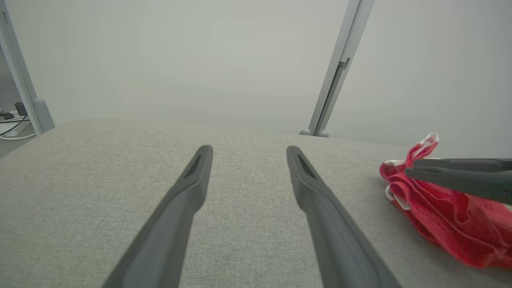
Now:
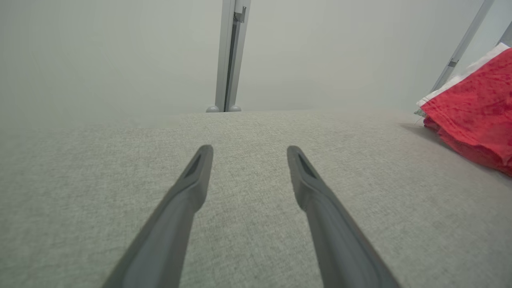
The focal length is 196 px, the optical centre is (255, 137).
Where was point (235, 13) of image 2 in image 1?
[340, 61]
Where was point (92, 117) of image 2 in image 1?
[226, 124]
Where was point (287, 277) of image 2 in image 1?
[375, 223]
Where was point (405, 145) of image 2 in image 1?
hidden
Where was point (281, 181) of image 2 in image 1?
[372, 186]
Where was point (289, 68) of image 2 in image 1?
[378, 105]
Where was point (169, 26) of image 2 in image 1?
[291, 70]
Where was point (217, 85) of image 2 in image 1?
[314, 113]
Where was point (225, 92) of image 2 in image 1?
[319, 119]
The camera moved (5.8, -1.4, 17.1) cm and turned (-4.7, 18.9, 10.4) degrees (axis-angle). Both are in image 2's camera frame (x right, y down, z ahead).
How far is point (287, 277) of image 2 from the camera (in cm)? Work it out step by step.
Match in image 1: (375, 223)
Lens distortion: small
Corrected for the turn = (375, 223) rotated by (4.7, -18.9, -10.4) degrees = (307, 181)
Disparity in y = 181 - 277 = -96 px
Pixels from centre = 181 - 137 = 44 px
Depth = (focal length * move down - pixels from centre * move ahead) / disparity = (196 * (-1.4) - 44 * 17.1) / (-96) = (-274.4 - 752.4) / (-96) = -1026.8 / (-96) = 10.7 cm
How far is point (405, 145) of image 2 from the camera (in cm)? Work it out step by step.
Match in image 1: hidden, so can't triangulate
Depth by eye ≈ 27.2 cm
